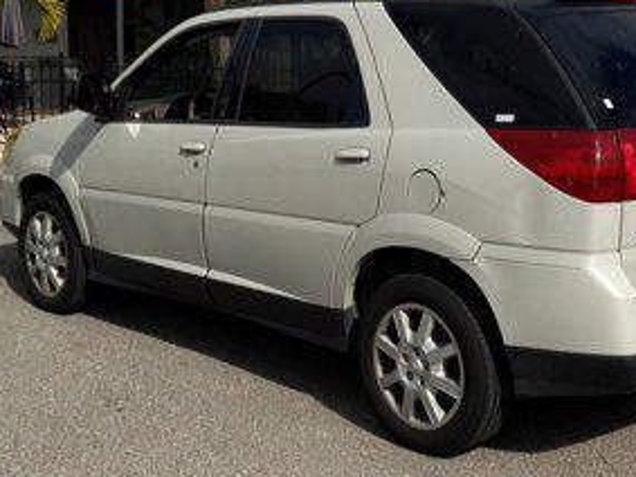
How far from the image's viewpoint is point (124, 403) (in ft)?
16.1

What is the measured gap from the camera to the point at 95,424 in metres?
4.70

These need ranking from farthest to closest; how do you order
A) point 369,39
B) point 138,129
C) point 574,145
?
point 138,129 > point 369,39 > point 574,145

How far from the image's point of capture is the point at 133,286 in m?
5.74

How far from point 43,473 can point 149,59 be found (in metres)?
2.20

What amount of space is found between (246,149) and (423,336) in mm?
1282

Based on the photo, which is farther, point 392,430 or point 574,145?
point 392,430

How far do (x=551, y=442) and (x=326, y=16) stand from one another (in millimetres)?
2017

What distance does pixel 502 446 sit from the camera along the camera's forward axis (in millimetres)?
4316

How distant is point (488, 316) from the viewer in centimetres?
393

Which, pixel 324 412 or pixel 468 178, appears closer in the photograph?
pixel 468 178

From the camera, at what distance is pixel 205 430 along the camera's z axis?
4599mm

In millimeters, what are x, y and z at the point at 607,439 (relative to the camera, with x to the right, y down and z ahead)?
(1181, 816, 4354)

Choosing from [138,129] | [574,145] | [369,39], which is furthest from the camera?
[138,129]

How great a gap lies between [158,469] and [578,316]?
1716mm

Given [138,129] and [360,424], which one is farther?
[138,129]

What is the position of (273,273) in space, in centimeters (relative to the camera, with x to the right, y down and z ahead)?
(-19, 15, 475)

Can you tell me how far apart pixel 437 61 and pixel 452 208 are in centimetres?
61

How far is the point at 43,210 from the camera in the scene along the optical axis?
20.7 ft

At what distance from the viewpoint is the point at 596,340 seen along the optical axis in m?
3.63

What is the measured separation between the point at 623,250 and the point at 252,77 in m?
2.04

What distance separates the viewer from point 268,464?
167 inches

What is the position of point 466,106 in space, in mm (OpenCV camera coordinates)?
(555, -491, 3931)
